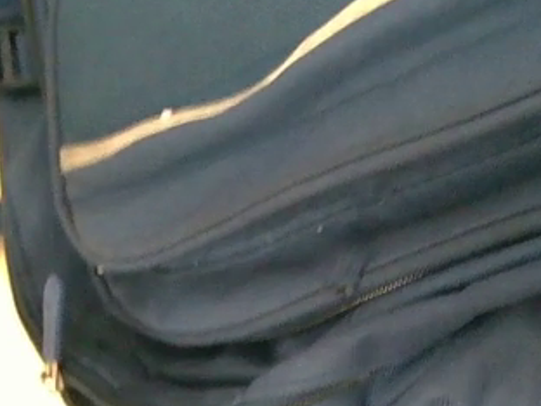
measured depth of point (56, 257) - 27.3 centimetres
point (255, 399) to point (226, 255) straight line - 5.0 centimetres
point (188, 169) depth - 22.8 centimetres
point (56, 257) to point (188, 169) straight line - 8.1 centimetres
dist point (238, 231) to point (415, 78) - 7.2 centimetres
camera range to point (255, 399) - 18.3 centimetres
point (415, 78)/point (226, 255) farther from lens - point (226, 255)
